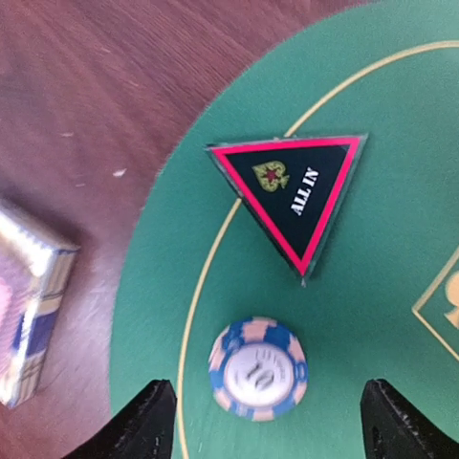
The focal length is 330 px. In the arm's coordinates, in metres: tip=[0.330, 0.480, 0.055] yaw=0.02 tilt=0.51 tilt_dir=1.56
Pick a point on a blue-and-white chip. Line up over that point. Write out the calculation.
Blue-and-white chip: at (259, 372)
Spot straight below the gripper: (267, 371)
Offset right in the picture: about -0.003 m
Offset up in the picture: about 0.000 m
Picture right, in the arm's axes = (cos(yaw), sin(yaw)) = (cos(0.02), sin(0.02)) = (1.000, 0.020)
Picture up, in the arm's axes = (-sin(yaw), cos(yaw)) = (-0.020, 1.000)
Move = offset right * picture right + offset up * picture up = -0.003 * (1.000, 0.020) + 0.000 * (-0.020, 1.000) = (-0.003, 0.000) m
Goal = tip + move = (0.330, 0.480) + (-0.003, 0.000) = (0.327, 0.480) m
Length of the move = sqrt((-0.003)^2 + 0.000^2) = 0.003 m
Lined up before moving (within 0.02 m)? 0.003 < 0.02, so yes
